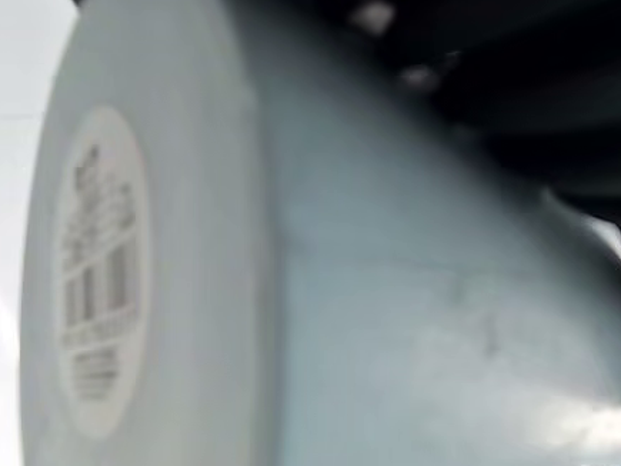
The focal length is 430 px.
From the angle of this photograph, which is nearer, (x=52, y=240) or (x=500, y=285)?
(x=500, y=285)

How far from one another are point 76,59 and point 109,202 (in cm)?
2.9

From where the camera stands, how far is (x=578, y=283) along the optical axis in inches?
2.64

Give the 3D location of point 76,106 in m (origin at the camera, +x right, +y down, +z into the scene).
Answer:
(-0.040, -0.022, 0.077)

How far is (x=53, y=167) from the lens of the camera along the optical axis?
8.4cm

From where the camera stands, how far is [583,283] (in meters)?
0.068

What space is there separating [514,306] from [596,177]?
0.020 m

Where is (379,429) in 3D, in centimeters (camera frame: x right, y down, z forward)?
(0.8, 2.4, 5.1)

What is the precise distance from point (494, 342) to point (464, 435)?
0.044ft

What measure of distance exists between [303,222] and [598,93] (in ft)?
0.122

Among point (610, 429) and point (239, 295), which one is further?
point (610, 429)

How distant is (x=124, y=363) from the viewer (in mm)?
62

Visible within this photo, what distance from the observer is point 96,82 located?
0.072 metres

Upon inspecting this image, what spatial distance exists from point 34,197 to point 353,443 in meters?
0.080

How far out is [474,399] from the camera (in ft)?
0.191

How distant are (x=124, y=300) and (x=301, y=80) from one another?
0.129 ft

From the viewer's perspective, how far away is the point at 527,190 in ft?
0.210

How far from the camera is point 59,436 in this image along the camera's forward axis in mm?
76

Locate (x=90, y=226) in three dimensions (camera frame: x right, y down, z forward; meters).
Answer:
(-0.035, -0.001, 0.071)

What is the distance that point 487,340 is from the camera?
0.059m

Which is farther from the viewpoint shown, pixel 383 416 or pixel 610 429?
pixel 610 429
